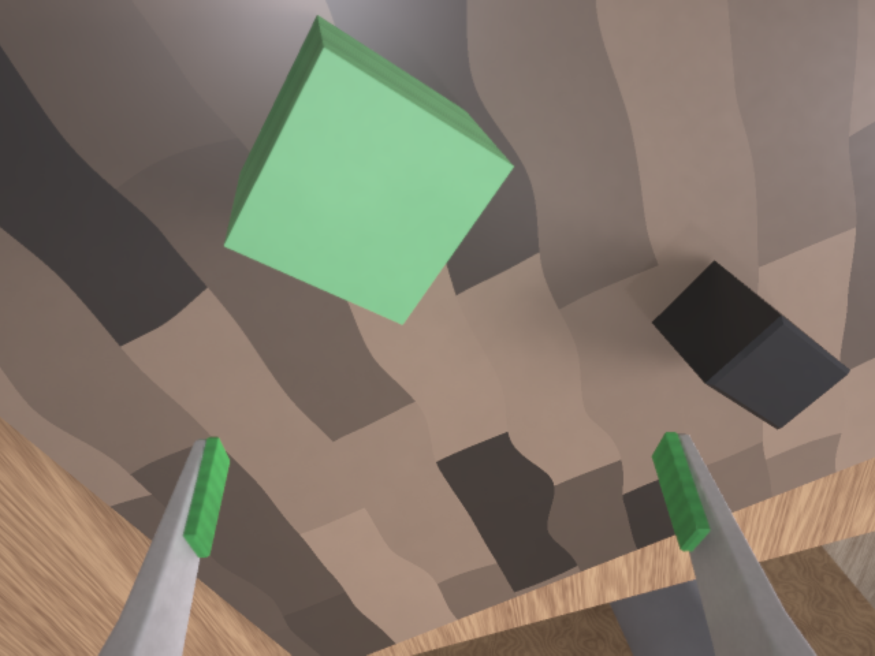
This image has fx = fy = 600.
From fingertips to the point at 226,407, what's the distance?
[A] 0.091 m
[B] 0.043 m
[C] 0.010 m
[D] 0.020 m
A
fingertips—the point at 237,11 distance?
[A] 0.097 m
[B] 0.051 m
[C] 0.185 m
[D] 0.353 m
A
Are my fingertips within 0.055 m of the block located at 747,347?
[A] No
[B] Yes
A
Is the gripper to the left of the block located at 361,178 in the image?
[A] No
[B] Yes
A
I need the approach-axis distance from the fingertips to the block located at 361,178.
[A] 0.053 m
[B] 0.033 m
B
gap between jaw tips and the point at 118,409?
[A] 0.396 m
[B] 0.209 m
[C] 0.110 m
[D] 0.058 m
C
